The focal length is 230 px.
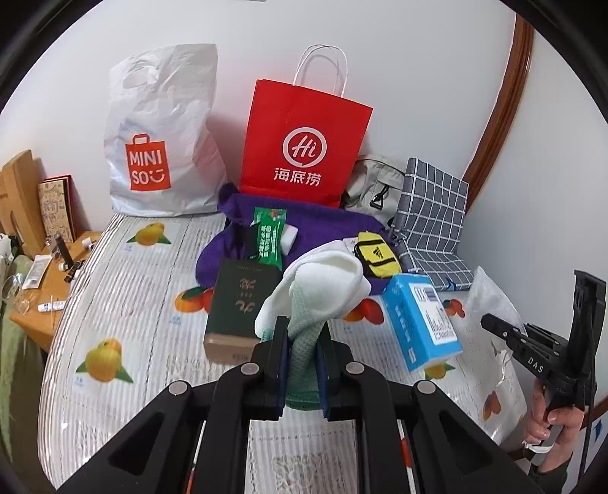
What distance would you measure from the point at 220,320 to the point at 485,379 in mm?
486

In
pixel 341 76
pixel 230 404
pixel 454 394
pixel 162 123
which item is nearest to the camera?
pixel 230 404

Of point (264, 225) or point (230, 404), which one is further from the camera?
point (264, 225)

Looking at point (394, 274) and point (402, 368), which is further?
point (394, 274)

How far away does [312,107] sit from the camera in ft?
1.16

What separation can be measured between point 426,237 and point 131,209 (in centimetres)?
67.7

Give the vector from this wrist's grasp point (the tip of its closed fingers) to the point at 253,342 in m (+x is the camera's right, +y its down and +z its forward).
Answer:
(-0.047, 0.044, 0.092)

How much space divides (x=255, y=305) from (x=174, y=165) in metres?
0.26

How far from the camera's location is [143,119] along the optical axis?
0.781ft

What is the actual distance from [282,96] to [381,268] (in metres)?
0.35

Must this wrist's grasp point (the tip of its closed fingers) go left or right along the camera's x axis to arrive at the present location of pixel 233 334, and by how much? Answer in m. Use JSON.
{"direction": "left", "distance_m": 0.067}

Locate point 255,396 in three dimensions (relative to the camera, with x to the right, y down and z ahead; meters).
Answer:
(-0.015, 0.043, 0.067)

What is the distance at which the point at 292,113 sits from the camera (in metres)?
0.36

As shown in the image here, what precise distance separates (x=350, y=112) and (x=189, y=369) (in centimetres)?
48.6

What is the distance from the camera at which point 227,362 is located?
24.9cm

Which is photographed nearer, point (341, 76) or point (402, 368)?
point (402, 368)

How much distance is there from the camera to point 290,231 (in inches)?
16.02

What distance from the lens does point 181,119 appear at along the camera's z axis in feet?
0.87

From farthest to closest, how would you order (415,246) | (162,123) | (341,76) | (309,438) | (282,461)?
(415,246), (341,76), (162,123), (309,438), (282,461)

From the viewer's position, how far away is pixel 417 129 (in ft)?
1.66

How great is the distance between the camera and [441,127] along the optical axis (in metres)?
0.50

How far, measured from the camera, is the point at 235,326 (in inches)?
9.04

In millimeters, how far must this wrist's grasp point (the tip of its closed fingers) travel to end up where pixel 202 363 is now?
185

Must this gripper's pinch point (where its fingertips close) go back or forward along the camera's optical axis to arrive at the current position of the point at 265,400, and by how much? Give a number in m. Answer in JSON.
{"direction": "back", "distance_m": 0.065}

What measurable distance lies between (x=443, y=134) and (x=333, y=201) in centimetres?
42.8

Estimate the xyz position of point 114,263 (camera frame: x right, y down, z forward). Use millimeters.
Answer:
(-306, -1, 296)

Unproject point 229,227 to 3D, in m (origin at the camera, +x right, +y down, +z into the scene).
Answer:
(-0.112, -0.059, 0.355)
